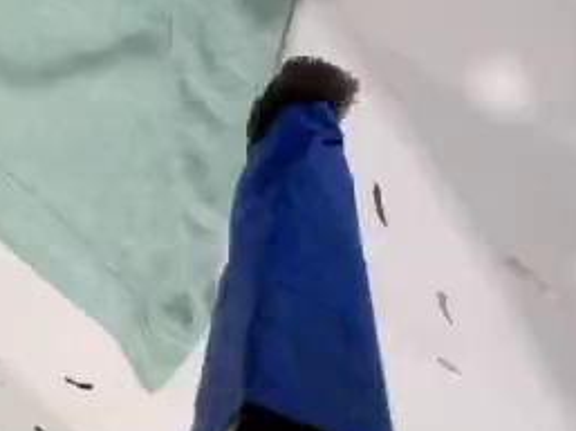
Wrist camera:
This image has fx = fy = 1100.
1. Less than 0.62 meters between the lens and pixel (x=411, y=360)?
Yep
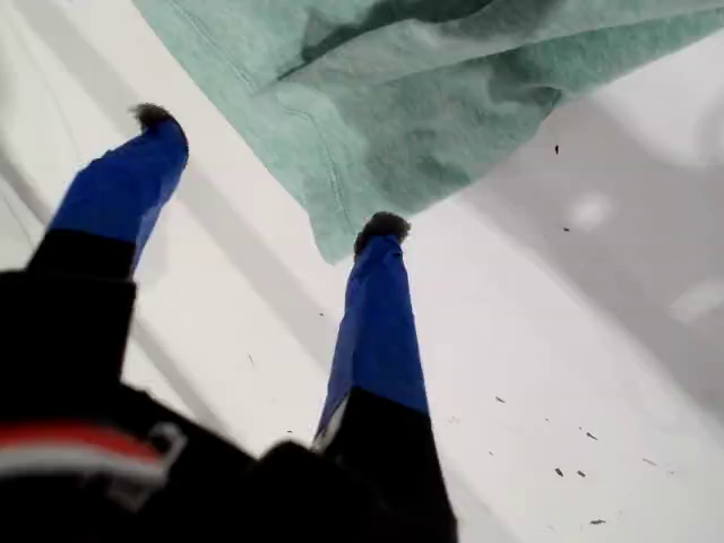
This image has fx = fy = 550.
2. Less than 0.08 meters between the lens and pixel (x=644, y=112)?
Nope
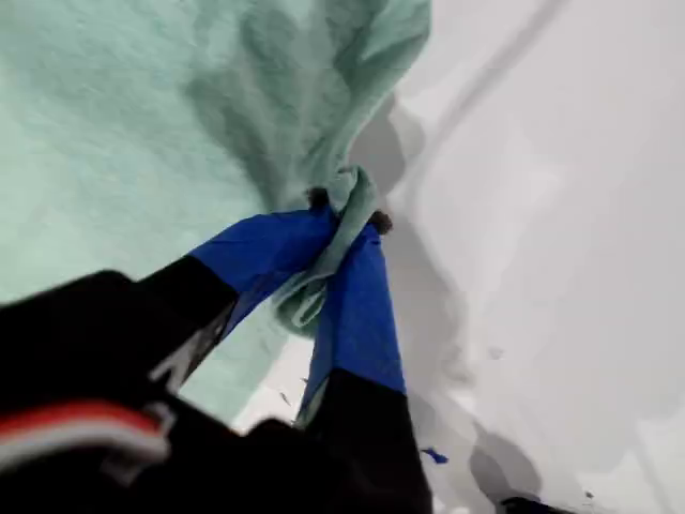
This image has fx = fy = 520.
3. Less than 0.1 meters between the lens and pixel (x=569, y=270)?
Nope
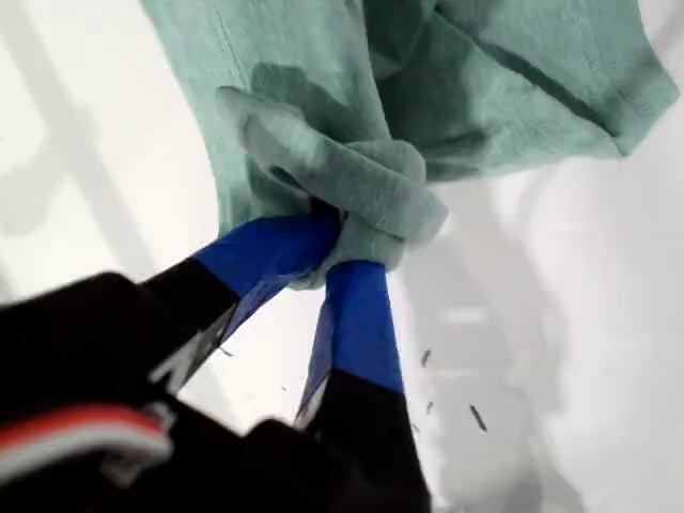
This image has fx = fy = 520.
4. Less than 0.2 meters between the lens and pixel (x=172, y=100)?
Nope
